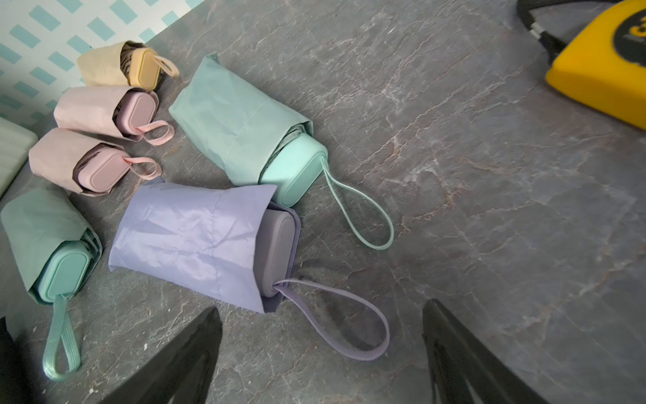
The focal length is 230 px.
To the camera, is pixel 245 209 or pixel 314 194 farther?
pixel 314 194

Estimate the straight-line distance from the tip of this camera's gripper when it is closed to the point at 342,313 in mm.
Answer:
52

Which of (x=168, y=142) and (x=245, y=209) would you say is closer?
(x=245, y=209)

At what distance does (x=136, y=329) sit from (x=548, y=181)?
322mm

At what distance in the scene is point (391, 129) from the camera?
0.17 meters

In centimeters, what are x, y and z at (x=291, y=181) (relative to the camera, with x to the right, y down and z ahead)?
(-1.9, -1.0, 16.0)

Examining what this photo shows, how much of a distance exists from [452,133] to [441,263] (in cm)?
8.2

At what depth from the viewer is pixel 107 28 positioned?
1.424 ft

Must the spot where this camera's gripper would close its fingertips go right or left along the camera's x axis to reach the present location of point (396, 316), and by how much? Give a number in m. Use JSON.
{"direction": "right", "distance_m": 0.044}

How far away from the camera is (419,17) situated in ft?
0.66

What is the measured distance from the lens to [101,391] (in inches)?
7.54

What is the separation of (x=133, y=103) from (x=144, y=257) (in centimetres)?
22.2

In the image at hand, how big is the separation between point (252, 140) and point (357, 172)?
0.08 meters

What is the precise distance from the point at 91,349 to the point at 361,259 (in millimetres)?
269

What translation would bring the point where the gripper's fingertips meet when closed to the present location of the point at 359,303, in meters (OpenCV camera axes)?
(0.025, 0.011, 0.045)

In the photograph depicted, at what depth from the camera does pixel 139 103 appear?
0.972 ft

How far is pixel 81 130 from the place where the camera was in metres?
0.32

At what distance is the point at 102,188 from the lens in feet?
0.90

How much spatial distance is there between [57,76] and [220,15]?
1.416 feet

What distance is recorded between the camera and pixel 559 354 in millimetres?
102

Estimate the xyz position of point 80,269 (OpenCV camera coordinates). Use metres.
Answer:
(-0.250, 0.073, 0.238)

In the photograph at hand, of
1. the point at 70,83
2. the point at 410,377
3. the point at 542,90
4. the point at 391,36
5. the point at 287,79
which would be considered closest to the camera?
the point at 410,377

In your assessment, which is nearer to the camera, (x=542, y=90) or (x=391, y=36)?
(x=542, y=90)

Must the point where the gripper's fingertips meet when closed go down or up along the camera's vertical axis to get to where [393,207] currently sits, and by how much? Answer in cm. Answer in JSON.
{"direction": "up", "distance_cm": 4.4}

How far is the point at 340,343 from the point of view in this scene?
0.14m

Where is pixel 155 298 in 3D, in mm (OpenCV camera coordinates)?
(-146, 86, 204)

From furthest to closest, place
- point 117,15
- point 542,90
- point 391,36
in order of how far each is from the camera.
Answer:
point 117,15
point 391,36
point 542,90
